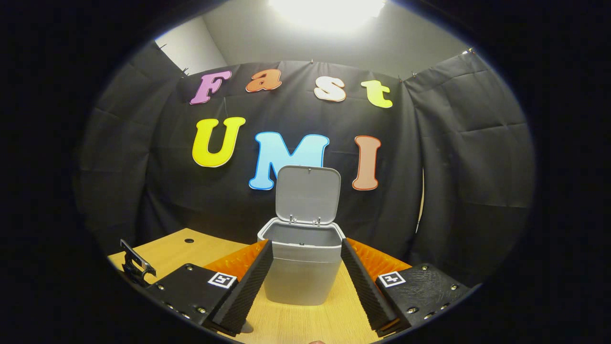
So how far away from us is the bin @ (298,282) in this picture? (in centimeters)

27.2 centimeters.

Looking at this photo, is the spot at (281,222) farther from the camera than the spot at (211,149)? Reply YES or NO.

NO.

How far does the camera sit from the spot at (357,79)? (in centimeters)

76.2 centimeters.

What's the distance from my viewpoint to the spot at (407,146)? (in centimeters)

71.3 centimeters.

